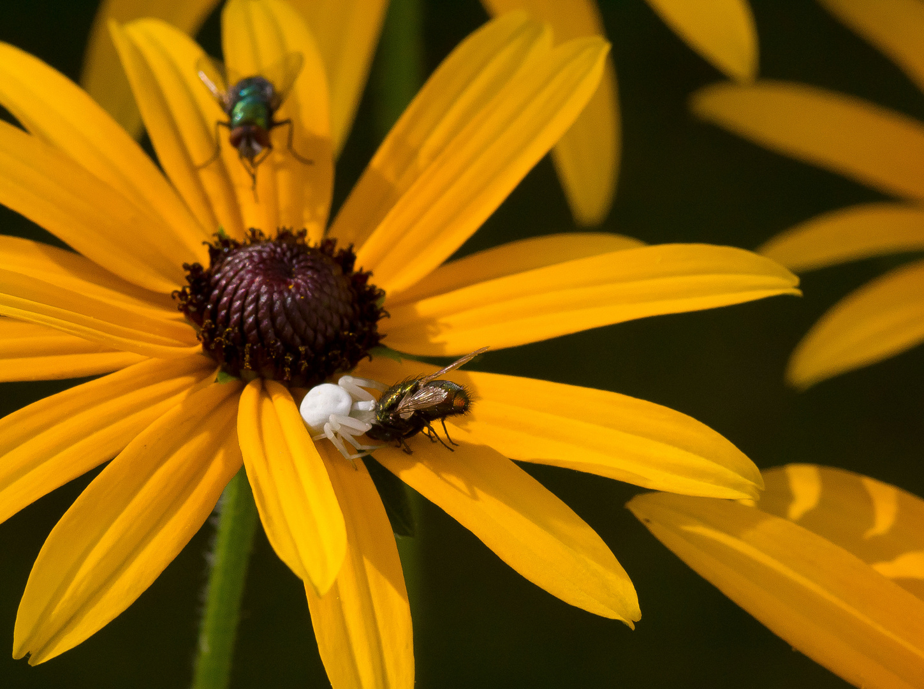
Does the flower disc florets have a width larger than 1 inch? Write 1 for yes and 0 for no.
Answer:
0
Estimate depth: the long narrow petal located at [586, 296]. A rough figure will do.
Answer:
5 inches
